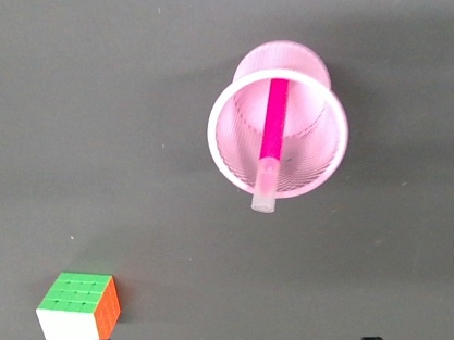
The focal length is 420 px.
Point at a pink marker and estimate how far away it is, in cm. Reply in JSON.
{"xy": [273, 134], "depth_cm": 29.7}
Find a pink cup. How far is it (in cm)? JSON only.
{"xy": [311, 126], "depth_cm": 36.1}
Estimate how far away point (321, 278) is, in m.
0.463
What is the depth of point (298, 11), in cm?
32.0
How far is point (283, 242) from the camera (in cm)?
44.0
